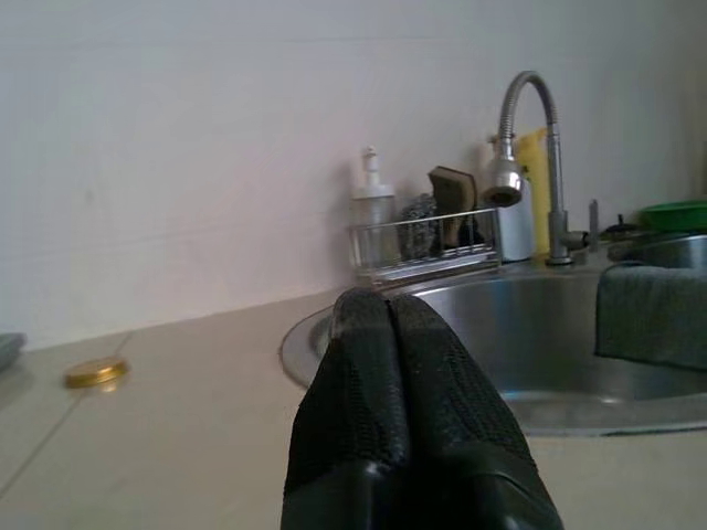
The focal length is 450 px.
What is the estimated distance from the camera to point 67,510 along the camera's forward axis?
0.209 meters

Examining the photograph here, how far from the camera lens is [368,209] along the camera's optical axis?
609 millimetres

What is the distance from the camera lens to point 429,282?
1.991ft

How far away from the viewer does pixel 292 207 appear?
617 millimetres

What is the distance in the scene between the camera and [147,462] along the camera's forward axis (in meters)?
0.244

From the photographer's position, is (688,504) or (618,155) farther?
(618,155)

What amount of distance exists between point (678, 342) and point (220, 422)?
447 mm

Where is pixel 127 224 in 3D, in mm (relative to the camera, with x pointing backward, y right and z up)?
(-556, -282, 48)

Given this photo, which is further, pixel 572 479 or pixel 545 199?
pixel 545 199

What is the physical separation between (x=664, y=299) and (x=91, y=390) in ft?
1.836

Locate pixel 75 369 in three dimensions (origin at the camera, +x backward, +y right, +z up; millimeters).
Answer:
(-401, -251, -95)

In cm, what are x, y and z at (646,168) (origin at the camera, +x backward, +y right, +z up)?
(-84.0, 55.5, 18.1)

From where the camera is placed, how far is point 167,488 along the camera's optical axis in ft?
0.704

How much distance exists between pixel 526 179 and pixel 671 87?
1.383 feet

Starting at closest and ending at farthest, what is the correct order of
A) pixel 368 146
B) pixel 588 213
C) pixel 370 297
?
pixel 370 297
pixel 368 146
pixel 588 213

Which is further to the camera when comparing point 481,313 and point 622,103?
point 622,103

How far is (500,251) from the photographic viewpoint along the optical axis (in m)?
0.668

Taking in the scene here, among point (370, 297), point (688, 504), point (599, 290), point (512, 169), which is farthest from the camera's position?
point (599, 290)

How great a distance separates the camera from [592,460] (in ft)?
0.614

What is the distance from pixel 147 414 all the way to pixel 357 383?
29.6 centimetres

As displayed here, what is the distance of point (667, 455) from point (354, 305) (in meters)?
0.178

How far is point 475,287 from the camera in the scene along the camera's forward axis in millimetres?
599

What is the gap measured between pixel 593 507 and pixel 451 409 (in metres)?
0.142
